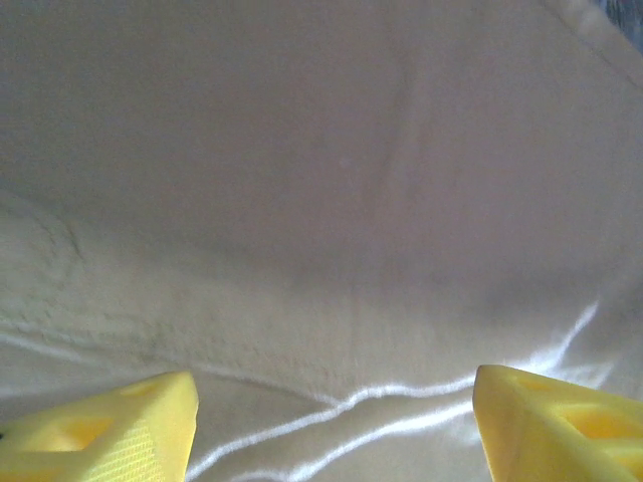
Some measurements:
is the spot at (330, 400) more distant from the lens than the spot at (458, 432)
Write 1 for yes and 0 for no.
0
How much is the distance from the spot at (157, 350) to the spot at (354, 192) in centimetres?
11.1
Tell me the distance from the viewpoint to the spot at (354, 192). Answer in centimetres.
18.9
